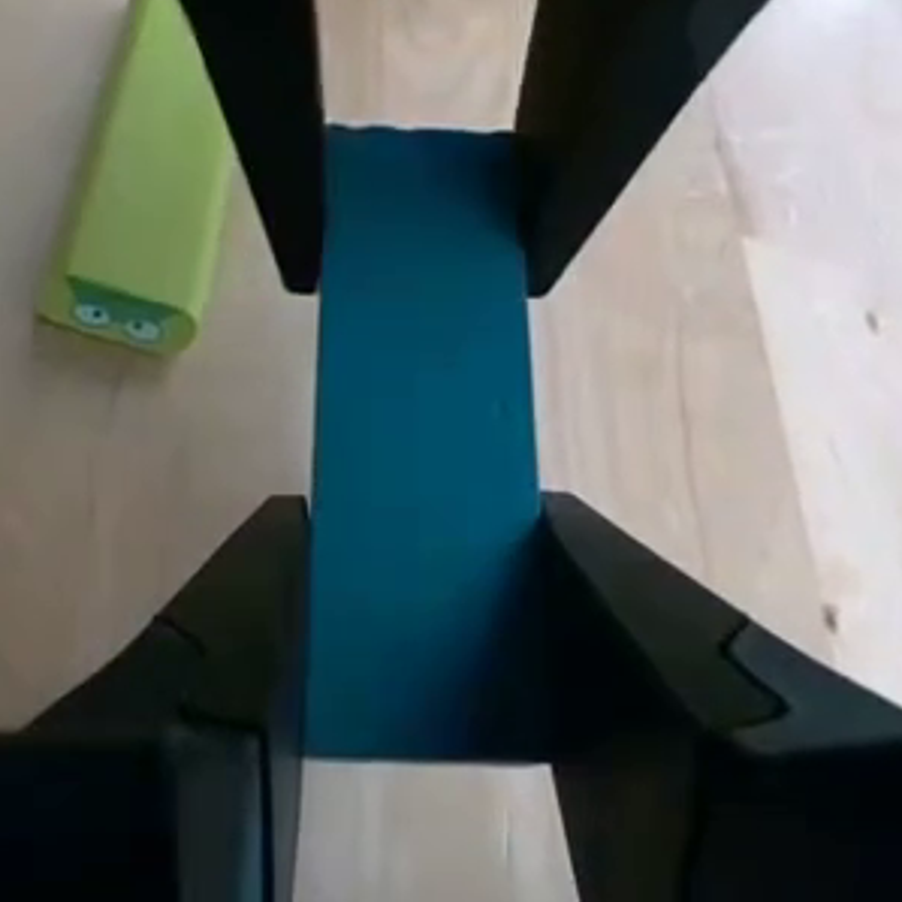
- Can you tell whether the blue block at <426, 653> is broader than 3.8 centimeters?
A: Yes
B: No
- B
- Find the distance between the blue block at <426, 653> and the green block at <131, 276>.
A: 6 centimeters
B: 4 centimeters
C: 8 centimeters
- C
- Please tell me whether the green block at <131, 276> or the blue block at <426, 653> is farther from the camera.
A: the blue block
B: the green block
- B
